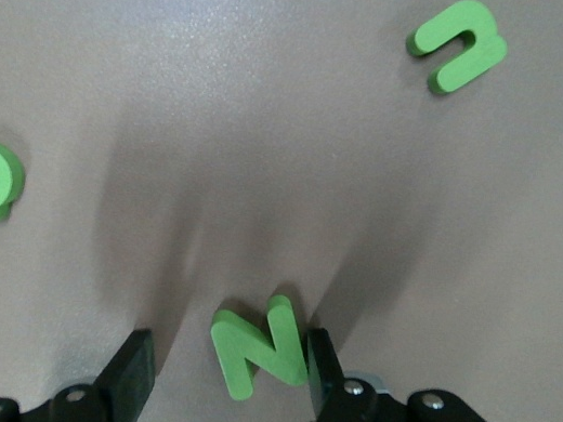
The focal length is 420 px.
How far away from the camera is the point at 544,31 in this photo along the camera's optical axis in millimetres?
140

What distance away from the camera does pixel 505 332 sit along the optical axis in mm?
163

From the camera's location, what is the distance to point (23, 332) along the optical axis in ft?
0.476

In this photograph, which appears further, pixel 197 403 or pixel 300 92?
pixel 197 403

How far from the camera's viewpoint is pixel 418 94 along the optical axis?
14.1 cm

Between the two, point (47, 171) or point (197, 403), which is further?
point (197, 403)

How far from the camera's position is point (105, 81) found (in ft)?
0.426

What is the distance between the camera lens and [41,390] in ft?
0.493

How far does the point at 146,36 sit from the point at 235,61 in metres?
0.029

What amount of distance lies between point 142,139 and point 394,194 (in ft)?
0.287

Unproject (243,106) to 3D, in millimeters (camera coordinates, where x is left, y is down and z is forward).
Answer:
(13, -34, 136)

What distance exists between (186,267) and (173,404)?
0.054m

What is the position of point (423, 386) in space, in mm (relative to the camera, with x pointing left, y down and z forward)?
(-54, 67, 165)

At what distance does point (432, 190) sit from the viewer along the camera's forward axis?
0.487 ft

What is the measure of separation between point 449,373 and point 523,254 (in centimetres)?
5.3

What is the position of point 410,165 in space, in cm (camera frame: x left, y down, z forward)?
(-4.4, -1.6, 14.6)

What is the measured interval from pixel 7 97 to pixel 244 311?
107 millimetres

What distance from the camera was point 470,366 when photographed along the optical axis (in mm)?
165

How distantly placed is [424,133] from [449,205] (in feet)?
0.089

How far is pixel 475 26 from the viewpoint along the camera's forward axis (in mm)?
130
